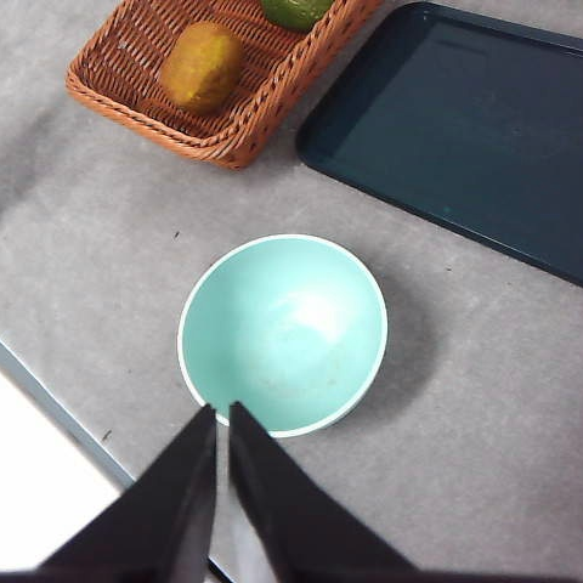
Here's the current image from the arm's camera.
> Is the wicker basket at x=114, y=73 closer to the image's left edge than to its right edge?
Yes
> If the camera were level and pointing due south, would the wicker basket at x=114, y=73 be toward the east or west?
East
